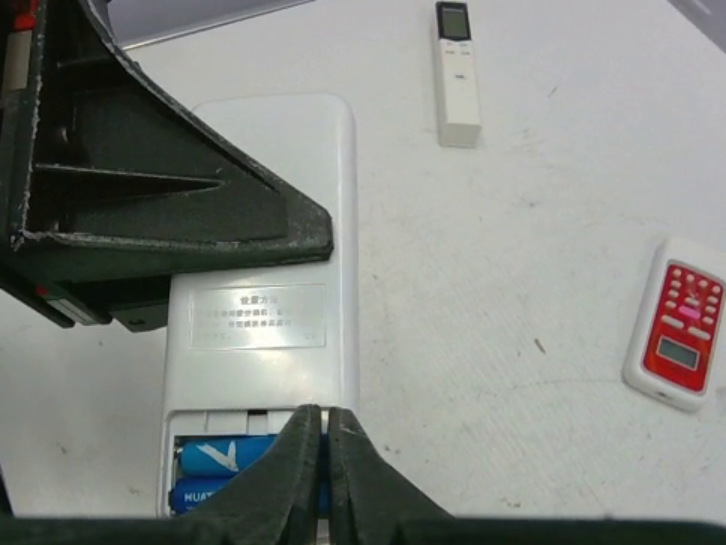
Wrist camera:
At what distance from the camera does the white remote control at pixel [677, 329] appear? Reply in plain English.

From the viewpoint of this photo, the white remote control at pixel [677, 329] is 15.8 in away.

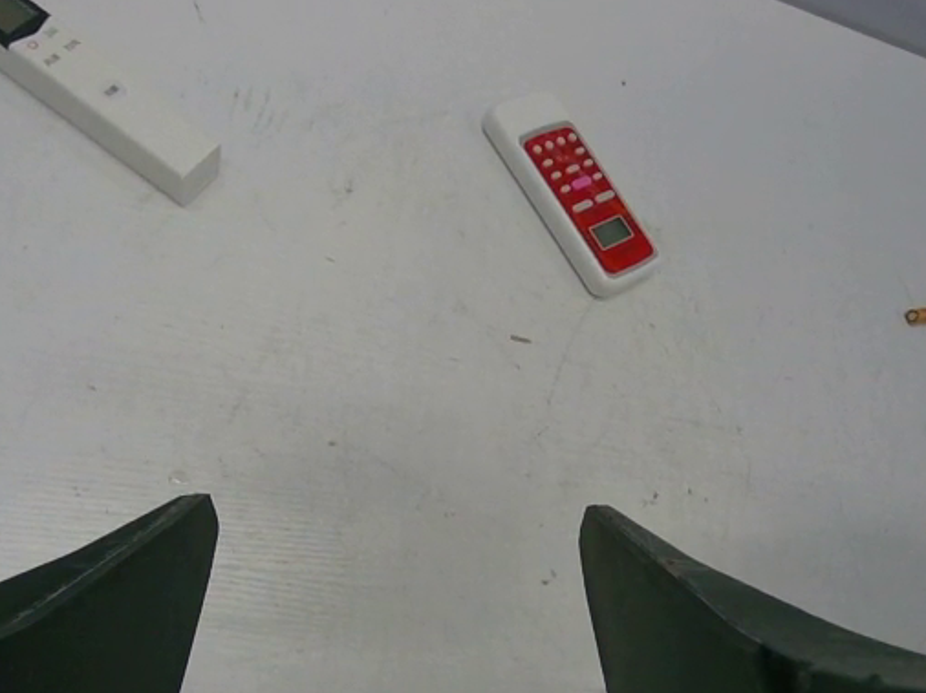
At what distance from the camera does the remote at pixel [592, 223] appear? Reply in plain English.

From the viewpoint of this photo, the remote at pixel [592, 223] is 16.4 in away.

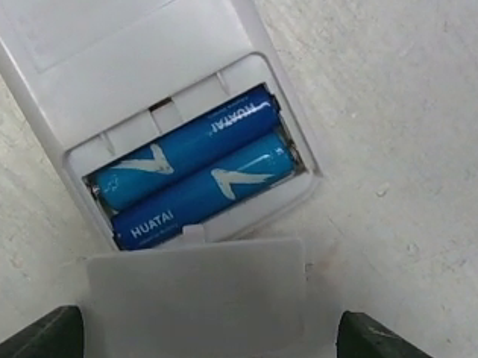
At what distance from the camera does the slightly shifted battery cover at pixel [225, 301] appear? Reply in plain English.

From the viewpoint of this photo, the slightly shifted battery cover at pixel [225, 301] is 5.6 in away.

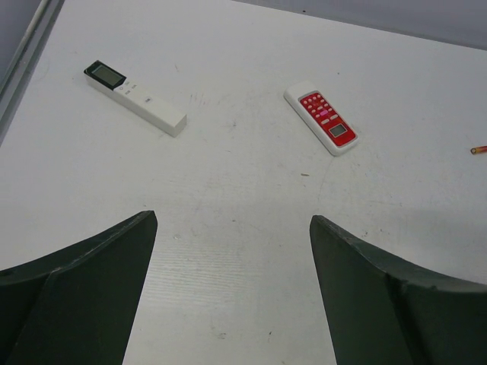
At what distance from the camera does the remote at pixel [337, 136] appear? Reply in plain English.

From the viewpoint of this photo, the remote at pixel [337, 136] is 17.3 in away.

